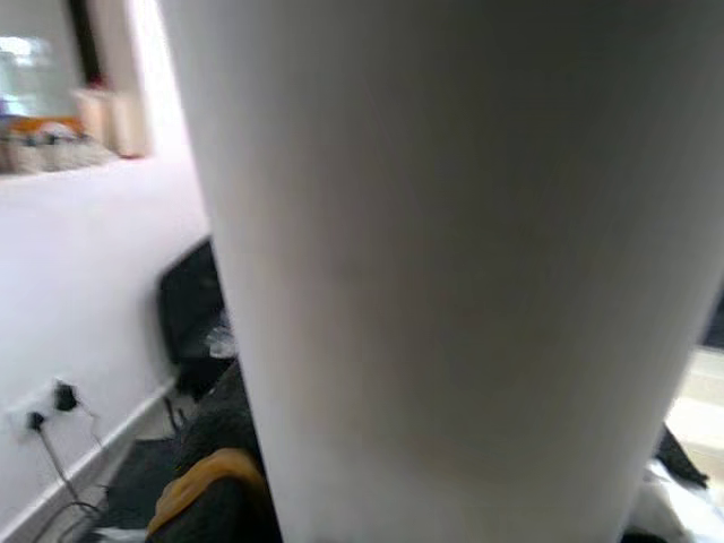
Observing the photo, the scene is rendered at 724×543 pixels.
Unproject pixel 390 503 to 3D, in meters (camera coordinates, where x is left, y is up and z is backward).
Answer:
(-0.004, -0.033, -0.063)

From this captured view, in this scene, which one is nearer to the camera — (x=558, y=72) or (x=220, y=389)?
(x=558, y=72)

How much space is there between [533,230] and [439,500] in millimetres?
39

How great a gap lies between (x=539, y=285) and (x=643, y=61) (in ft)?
0.07

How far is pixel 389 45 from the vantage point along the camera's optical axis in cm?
4.2

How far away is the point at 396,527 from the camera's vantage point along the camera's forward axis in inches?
2.53

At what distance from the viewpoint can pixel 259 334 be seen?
0.197 feet

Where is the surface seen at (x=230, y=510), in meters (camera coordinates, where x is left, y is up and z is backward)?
(0.018, -0.034, -0.061)

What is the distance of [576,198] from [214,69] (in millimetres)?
40

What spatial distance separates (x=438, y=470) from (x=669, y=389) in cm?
3.2

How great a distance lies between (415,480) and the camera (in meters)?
0.06

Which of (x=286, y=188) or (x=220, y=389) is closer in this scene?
(x=286, y=188)

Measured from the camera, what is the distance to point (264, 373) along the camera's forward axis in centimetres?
6.2

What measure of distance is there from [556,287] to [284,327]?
32 mm

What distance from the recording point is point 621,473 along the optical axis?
6.1 cm

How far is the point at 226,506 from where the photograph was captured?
61 mm

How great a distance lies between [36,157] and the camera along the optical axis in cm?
94.2

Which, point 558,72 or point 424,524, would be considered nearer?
point 558,72

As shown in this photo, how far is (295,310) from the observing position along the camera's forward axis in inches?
2.15

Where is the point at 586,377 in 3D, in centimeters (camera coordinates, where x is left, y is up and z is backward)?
(-2.6, -1.3, -5.3)
